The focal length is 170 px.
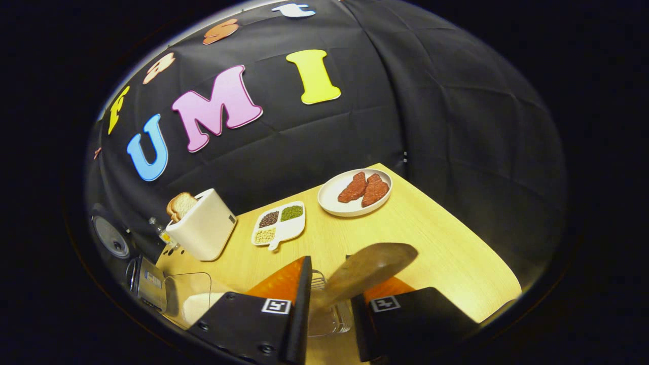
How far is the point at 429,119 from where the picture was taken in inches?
21.12

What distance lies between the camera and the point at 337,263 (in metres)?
0.26

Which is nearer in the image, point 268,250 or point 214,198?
point 268,250

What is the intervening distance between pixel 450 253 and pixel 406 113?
2.252 feet

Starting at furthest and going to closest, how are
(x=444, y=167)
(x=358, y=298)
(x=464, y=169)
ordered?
1. (x=444, y=167)
2. (x=464, y=169)
3. (x=358, y=298)

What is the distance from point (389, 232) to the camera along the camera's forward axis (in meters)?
0.28

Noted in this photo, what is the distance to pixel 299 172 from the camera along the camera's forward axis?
647mm

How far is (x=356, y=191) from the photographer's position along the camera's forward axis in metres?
0.41

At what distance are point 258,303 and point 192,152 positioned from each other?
2.272ft

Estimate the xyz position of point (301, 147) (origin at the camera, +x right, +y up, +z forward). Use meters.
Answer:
(-0.093, 0.170, 0.610)

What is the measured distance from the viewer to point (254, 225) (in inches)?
17.68

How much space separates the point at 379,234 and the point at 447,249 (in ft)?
0.45

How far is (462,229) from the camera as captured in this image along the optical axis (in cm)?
20.7

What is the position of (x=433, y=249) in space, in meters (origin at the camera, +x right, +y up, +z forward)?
(0.176, -0.117, 0.205)

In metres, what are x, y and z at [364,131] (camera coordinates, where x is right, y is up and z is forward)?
(0.166, 0.269, 0.654)

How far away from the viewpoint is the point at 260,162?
1.921 ft

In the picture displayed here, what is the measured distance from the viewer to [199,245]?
305mm

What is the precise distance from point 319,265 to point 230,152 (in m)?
0.54

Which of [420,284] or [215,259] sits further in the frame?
[215,259]

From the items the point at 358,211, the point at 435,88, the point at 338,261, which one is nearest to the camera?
the point at 338,261

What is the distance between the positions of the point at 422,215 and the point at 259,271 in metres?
0.36

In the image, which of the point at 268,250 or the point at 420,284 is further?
the point at 268,250

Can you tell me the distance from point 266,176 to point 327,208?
1.157 ft
